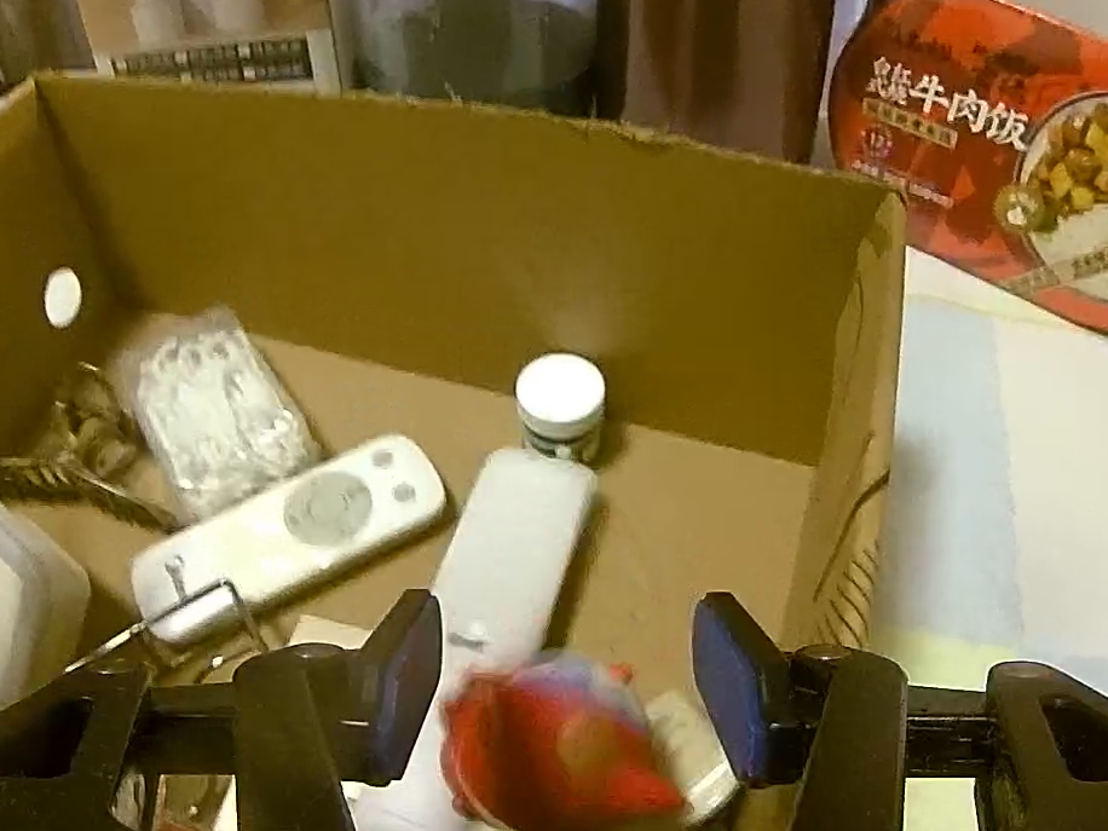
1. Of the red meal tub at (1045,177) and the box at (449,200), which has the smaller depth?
the box
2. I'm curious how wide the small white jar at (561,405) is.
3.1 cm
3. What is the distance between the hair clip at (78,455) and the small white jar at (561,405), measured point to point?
19.9 cm
